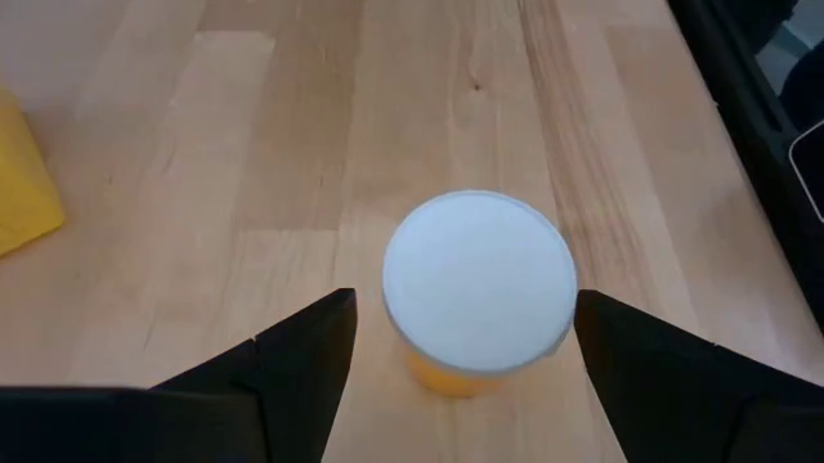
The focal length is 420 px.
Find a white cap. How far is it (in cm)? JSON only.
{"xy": [479, 268], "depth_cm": 9.2}
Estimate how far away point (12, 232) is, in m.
0.16
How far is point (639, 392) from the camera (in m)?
0.08
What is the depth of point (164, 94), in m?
0.21
